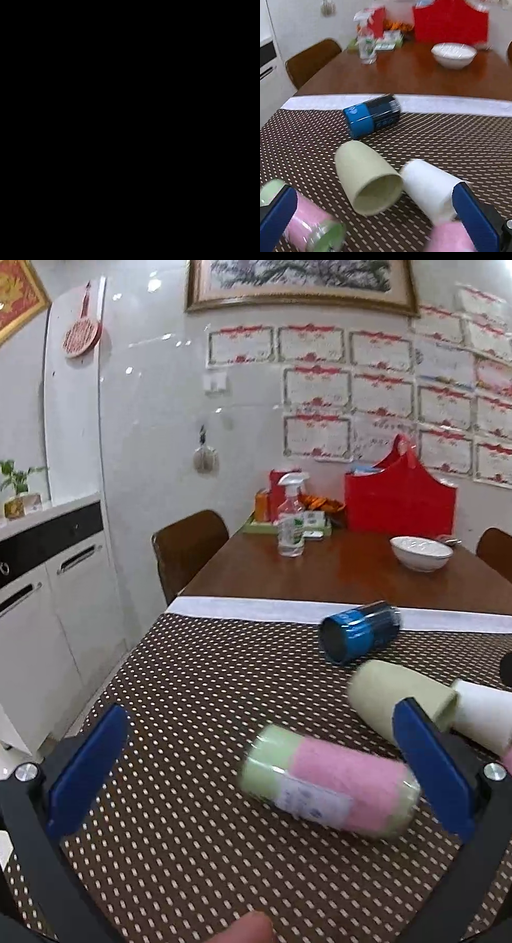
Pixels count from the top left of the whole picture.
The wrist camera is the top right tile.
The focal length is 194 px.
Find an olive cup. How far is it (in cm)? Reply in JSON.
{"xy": [367, 179], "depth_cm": 23.8}
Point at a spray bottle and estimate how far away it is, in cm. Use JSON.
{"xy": [367, 44], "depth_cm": 73.2}
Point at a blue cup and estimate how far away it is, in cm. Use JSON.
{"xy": [372, 117], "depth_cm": 38.9}
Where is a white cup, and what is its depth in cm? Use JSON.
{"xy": [428, 188], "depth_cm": 23.6}
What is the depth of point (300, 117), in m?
0.515
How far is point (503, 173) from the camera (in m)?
0.291
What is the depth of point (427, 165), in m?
0.272
